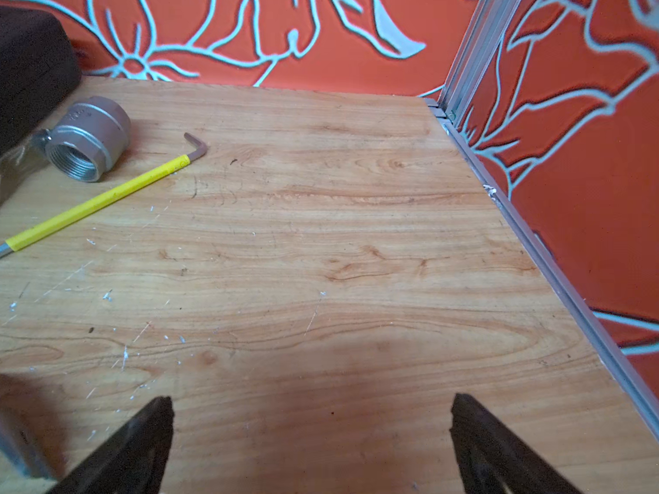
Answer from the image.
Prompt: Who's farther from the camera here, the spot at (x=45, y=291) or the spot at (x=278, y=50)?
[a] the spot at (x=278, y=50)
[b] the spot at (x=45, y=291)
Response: [a] the spot at (x=278, y=50)

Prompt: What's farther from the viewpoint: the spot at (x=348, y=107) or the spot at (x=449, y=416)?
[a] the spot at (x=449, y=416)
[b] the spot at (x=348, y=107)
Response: [b] the spot at (x=348, y=107)

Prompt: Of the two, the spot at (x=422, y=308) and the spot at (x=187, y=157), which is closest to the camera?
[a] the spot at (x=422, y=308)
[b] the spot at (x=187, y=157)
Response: [a] the spot at (x=422, y=308)

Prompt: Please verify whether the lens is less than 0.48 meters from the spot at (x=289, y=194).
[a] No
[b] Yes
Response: [b] Yes

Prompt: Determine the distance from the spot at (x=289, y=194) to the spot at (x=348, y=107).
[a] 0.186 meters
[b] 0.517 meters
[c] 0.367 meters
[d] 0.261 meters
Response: [a] 0.186 meters

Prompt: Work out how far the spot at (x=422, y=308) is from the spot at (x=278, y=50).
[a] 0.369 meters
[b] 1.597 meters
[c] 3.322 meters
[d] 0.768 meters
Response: [a] 0.369 meters

